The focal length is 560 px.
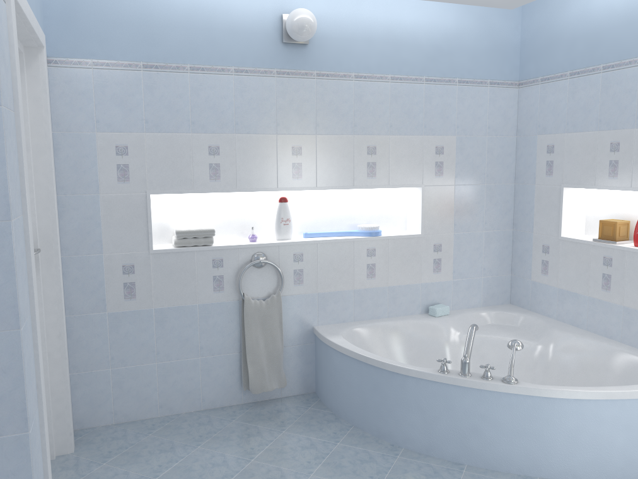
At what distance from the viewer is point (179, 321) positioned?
3310mm

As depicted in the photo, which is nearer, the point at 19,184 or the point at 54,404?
the point at 19,184

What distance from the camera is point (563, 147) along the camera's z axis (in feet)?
11.7

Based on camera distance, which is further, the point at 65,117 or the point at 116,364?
the point at 116,364

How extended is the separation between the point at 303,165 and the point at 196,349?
4.24 ft

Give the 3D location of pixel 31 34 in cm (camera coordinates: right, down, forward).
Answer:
(-123, -87, 239)

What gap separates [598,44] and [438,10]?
3.28ft

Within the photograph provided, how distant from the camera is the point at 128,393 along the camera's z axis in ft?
10.7

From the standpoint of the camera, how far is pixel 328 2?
338 centimetres

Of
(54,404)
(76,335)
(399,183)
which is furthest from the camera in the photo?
(399,183)

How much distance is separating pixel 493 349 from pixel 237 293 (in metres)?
1.69

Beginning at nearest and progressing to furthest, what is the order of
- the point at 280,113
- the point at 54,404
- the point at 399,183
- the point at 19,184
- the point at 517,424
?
the point at 19,184 → the point at 517,424 → the point at 54,404 → the point at 280,113 → the point at 399,183

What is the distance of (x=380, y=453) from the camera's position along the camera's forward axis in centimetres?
290

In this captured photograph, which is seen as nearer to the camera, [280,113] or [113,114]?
[113,114]

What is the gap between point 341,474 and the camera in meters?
2.71

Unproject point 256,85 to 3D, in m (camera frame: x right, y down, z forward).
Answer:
(-0.37, -0.91, 3.29)

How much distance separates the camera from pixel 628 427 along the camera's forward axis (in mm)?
2600

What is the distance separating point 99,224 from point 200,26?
1.24 meters

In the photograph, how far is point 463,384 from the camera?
2727mm

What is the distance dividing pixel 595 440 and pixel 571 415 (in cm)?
16

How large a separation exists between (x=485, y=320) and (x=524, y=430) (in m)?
1.33

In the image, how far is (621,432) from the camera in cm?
260

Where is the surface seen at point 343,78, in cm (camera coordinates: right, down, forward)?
(15, -100, 347)
